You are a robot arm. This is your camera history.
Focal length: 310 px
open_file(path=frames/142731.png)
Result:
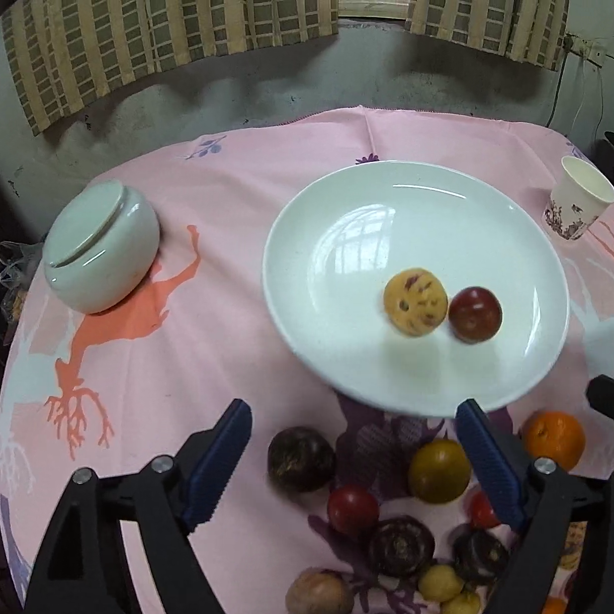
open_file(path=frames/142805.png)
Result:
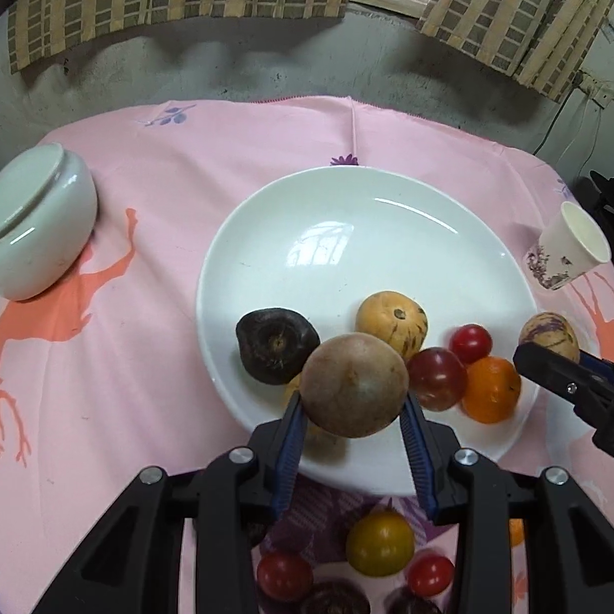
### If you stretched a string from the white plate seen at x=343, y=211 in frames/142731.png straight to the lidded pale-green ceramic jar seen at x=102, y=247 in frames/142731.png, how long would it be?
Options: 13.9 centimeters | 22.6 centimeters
22.6 centimeters

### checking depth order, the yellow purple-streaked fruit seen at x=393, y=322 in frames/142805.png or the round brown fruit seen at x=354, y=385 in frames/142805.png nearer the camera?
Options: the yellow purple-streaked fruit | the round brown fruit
the round brown fruit

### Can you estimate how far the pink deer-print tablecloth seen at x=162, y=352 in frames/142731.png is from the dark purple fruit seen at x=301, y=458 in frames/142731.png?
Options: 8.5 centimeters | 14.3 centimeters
14.3 centimeters

